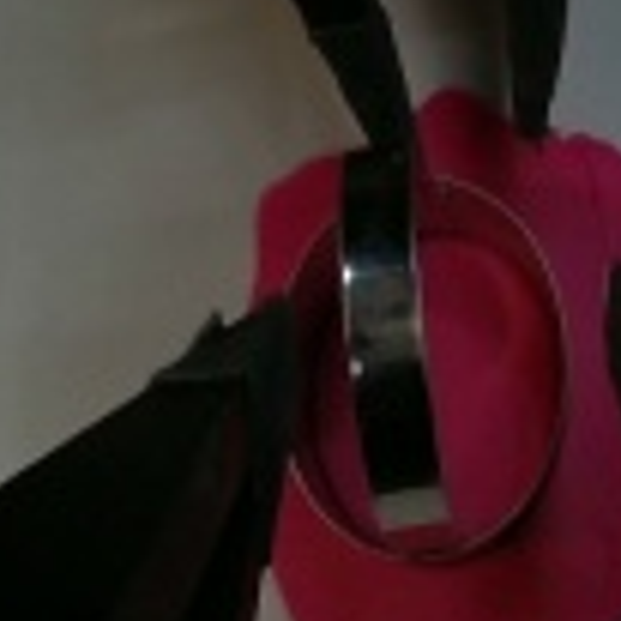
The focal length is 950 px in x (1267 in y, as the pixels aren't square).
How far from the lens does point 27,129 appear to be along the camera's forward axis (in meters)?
0.25

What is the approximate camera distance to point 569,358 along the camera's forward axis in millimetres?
189

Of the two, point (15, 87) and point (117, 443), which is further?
point (15, 87)

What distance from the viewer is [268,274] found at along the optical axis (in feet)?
0.72

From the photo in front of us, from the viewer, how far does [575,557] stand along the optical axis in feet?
0.63

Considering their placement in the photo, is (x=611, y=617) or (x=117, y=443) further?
(x=611, y=617)

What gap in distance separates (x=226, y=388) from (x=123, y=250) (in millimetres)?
127

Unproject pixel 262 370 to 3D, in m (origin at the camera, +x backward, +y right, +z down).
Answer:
(-0.125, -0.006, 0.006)

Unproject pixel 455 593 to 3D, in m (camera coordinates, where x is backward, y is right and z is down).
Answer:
(-0.195, 0.030, 0.043)

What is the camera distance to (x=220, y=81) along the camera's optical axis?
23.5 centimetres

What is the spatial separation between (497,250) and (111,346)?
0.304 ft

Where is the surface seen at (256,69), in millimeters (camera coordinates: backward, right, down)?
(-233, -13, -45)

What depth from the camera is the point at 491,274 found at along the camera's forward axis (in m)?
0.20

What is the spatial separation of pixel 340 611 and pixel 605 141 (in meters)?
0.10

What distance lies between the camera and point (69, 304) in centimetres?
23.4

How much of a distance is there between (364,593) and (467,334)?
0.05 m

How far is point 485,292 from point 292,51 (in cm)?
6.8

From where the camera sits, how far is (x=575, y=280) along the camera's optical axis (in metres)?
0.20

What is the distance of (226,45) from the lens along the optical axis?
0.24 meters

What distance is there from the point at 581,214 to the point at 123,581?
0.484 ft
